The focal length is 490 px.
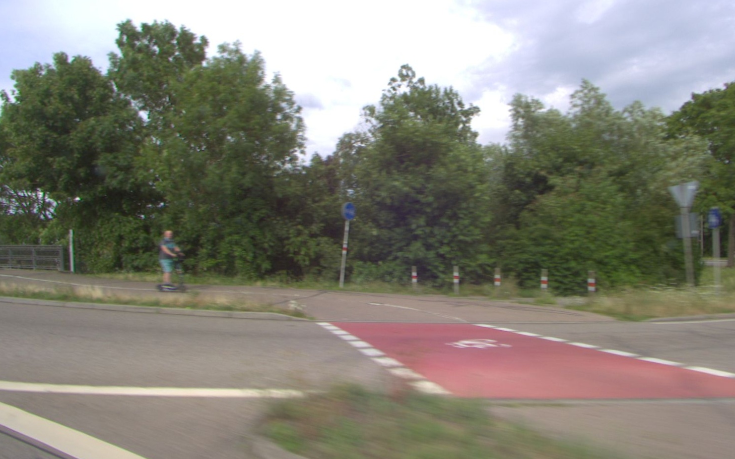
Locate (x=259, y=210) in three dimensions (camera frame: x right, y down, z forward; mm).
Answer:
(-3830, -658, 17797)

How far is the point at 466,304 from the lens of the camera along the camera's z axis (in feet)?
43.0

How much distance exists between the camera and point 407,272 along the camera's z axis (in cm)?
1686

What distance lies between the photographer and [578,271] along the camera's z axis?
16811 mm

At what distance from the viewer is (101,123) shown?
18543 millimetres

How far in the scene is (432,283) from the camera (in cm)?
1679

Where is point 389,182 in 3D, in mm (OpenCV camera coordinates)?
(746, -1453, 15639)

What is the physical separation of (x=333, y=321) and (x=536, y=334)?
14.2 ft

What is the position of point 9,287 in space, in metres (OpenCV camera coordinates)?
(-10.40, 1.64, 15.01)

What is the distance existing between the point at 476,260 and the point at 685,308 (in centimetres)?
963

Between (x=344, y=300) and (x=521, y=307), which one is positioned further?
(x=344, y=300)

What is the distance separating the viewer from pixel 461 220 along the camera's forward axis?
53.4 ft

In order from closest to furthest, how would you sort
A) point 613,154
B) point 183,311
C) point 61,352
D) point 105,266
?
point 61,352 < point 183,311 < point 105,266 < point 613,154

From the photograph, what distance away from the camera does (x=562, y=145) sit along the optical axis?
1906cm

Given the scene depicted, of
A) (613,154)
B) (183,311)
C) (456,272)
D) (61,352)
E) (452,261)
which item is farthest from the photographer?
(613,154)

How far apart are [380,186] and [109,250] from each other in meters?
11.2

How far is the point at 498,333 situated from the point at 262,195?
11.4 metres

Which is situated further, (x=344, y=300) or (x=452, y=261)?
(x=452, y=261)

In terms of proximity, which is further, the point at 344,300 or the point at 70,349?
the point at 344,300

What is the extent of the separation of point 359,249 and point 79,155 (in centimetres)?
1063

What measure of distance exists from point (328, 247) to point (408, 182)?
400 cm

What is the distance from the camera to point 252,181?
16.7 m

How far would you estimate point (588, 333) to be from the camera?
29.1 feet
